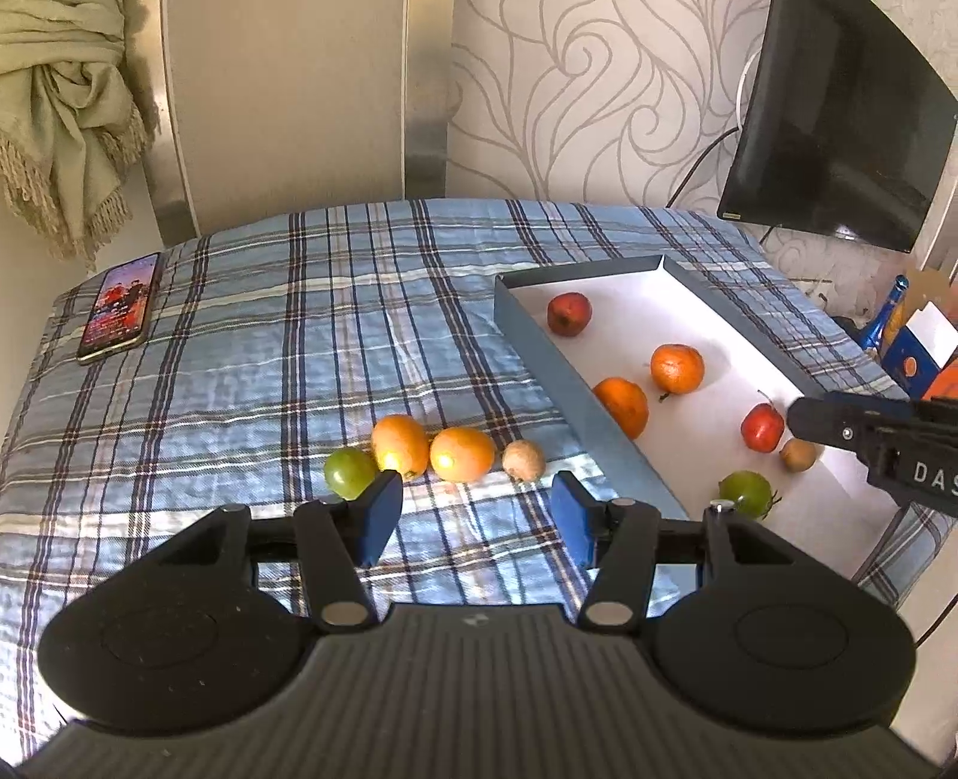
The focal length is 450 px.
- direct distance the phone at column 119, row 307–the small tan fruit at column 523, row 460: 39.9 cm
- the green fruit at column 746, row 493/the phone closer to camera: the green fruit
- the red apple est. width: 3.3 cm
- the shallow blue tray distance to camera: 28.1 cm
- deeper object, the red apple vs the smaller red fruit at column 761, row 427: the red apple
- the small tan fruit at column 523, row 460 aperture needed: 2.3 cm
